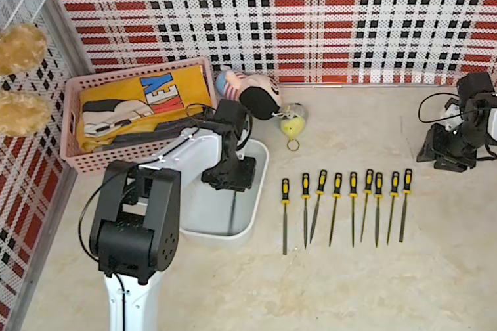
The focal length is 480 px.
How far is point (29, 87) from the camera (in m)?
1.006
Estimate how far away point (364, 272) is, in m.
0.928
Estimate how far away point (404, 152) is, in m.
1.114
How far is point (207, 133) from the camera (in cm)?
76.6
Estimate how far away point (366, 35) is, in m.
1.181
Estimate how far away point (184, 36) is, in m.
1.171
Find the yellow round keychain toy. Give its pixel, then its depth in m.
(293, 128), 1.107 m
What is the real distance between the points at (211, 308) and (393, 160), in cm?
50.7
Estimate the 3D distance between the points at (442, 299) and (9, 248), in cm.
83.4
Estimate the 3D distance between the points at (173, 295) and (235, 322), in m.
0.132
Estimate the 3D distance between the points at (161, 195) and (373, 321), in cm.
49.4
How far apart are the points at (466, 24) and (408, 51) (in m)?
0.152
